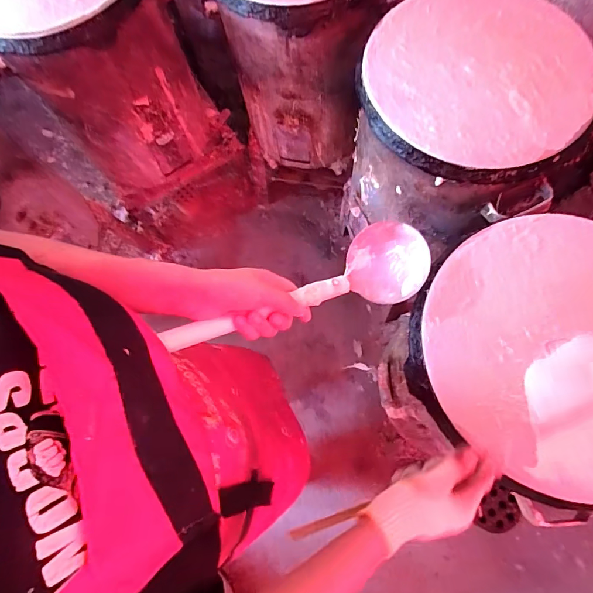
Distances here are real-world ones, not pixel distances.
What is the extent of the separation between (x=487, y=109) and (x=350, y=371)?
3.099 feet

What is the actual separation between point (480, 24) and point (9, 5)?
2.793 feet

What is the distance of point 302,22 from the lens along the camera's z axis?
2.543 ft

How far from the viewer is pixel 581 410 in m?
0.492

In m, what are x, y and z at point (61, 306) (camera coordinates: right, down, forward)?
(-0.150, 0.006, 0.262)

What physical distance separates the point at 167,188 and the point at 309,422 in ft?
2.955

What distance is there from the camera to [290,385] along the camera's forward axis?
4.868ft

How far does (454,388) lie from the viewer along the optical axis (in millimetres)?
535

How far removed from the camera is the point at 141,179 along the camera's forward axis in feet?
3.947

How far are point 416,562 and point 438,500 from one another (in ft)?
3.643

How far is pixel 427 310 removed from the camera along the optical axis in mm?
571

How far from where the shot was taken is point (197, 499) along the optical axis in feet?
1.035

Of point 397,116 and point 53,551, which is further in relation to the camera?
point 397,116

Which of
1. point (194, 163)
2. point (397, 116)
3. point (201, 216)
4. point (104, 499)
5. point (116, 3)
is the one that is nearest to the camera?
point (104, 499)

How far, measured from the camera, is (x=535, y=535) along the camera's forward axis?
4.146 feet

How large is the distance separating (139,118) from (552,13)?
0.882m

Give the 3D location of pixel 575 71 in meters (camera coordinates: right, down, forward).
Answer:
(0.461, -0.371, 0.670)

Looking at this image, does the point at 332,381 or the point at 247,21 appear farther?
the point at 332,381

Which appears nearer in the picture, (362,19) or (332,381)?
(362,19)

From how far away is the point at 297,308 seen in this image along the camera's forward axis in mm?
420

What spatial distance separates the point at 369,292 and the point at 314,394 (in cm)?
102.0

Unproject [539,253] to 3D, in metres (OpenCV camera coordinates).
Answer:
(0.348, -0.061, 0.582)

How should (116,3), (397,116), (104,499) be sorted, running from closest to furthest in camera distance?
(104,499)
(397,116)
(116,3)
